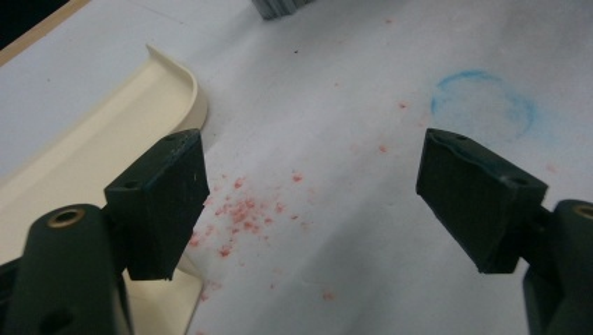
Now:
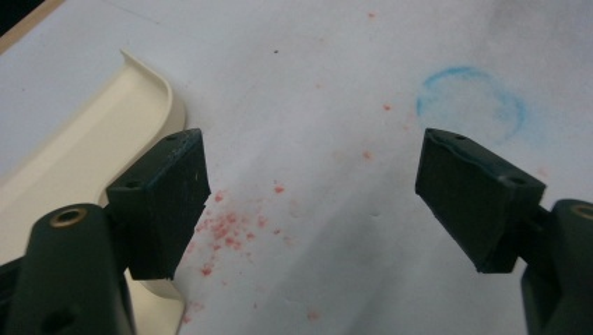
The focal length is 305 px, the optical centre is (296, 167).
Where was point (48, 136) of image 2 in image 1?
[71, 123]
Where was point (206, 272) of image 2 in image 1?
[224, 254]
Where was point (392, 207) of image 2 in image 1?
[406, 197]
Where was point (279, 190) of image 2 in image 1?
[297, 179]
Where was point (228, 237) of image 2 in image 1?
[247, 222]
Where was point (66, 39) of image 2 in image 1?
[92, 35]
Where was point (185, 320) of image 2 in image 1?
[202, 298]
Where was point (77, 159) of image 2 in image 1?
[100, 145]
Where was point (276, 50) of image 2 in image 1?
[296, 51]
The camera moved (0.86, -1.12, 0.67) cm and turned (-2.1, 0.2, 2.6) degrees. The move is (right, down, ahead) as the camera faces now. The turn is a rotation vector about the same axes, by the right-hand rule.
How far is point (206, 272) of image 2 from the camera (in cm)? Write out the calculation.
Match in image 1: (224, 254)
Lens distortion: small
Without the rotation = (224, 254) rotated by (2.1, -0.2, -2.6) degrees = (227, 245)
Shift in y = 245 - 272 = -27 px
Pixels from centre = 245 - 167 = 78 px
Depth = (focal length · move down - pixels from centre · move ahead) / shift = (305 · (-1.12) - 78 · 0.67) / (-27) = (-341.6 - 52.26) / (-27) = -393.86 / (-27) = 14.6 cm
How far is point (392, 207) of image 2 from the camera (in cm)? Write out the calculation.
Match in image 1: (406, 197)
Lens distortion: small
Without the rotation = (406, 197) rotated by (2.1, -0.2, -2.6) degrees = (406, 181)
Shift in y = 181 - 207 = -26 px
Pixels from centre = 181 - 167 = 14 px
Depth = (focal length · move down - pixels from centre · move ahead) / shift = (305 · (-1.12) - 14 · 0.67) / (-26) = (-341.6 - 9.38) / (-26) = -350.98 / (-26) = 13.5 cm
